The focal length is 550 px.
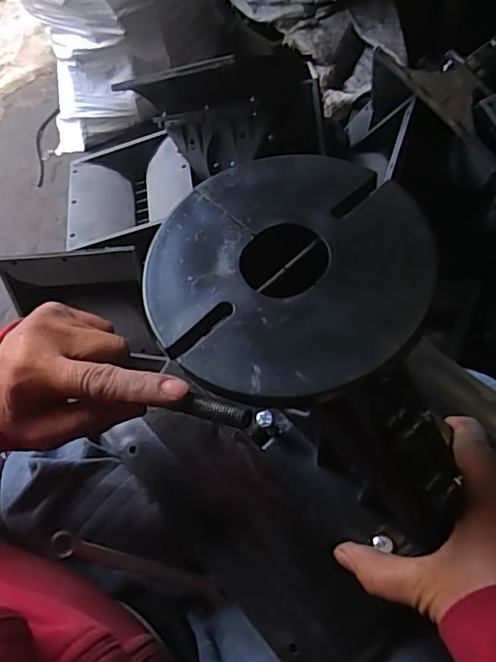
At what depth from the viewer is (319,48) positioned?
1220 millimetres

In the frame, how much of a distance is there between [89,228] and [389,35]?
2.705 feet

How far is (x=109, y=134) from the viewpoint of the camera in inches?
54.25

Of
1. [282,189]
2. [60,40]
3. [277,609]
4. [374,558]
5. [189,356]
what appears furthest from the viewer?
[60,40]

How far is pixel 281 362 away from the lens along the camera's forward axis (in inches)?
7.93

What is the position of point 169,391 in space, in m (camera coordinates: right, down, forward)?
(-0.040, 0.031, 0.280)

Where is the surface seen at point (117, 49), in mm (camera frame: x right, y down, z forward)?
(-303, -651, 1242)

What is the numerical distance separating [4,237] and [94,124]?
1.258 ft

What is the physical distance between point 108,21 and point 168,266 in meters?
1.17

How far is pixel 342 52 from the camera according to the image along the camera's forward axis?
4.099 ft

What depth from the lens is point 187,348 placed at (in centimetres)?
21.1

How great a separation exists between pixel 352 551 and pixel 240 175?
20.2 cm

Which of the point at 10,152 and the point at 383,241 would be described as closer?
the point at 383,241

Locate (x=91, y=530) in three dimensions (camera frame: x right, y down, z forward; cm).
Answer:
(-11.1, 14.0, 39.0)

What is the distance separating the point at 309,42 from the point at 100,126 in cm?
55.7

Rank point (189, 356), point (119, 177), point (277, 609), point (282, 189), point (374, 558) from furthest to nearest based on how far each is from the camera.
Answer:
point (119, 177) → point (277, 609) → point (374, 558) → point (282, 189) → point (189, 356)

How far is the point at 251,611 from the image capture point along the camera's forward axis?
1.187 feet

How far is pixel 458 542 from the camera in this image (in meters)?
0.26

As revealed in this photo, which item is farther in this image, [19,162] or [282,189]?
[19,162]

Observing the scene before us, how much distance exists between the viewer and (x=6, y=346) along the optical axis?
30.6cm

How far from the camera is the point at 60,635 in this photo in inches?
10.42

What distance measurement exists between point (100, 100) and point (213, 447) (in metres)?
1.20
